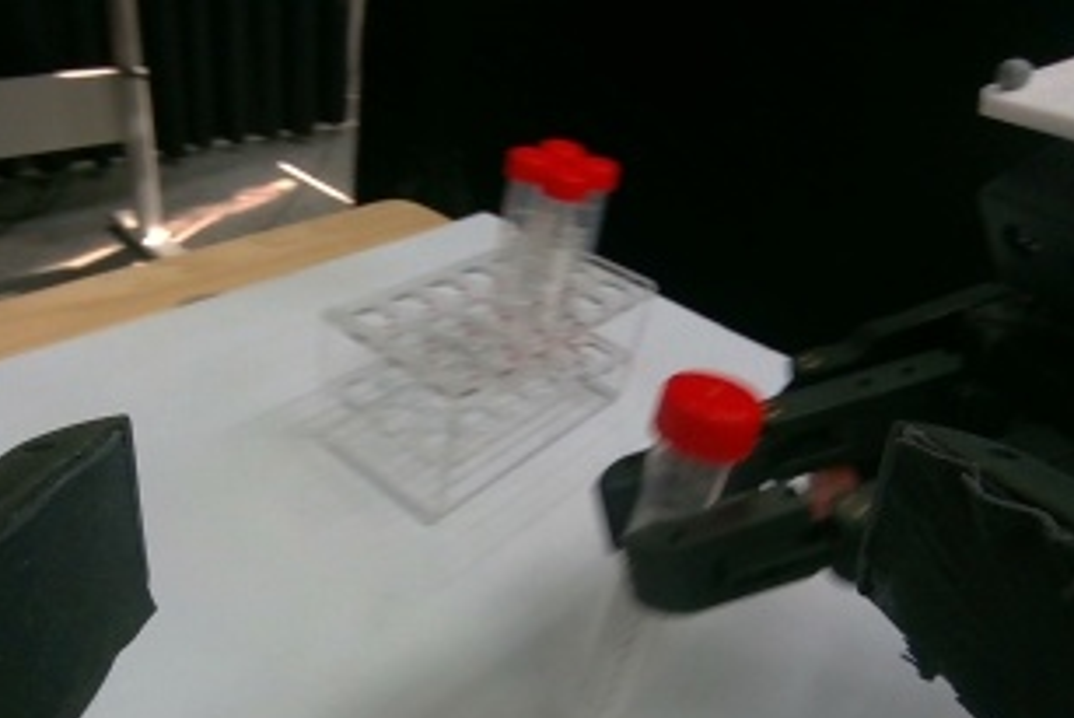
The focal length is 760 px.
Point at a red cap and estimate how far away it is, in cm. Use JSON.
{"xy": [711, 411], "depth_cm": 15.0}
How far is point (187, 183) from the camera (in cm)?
213.3
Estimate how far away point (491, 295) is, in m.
0.369
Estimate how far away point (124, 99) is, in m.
1.613
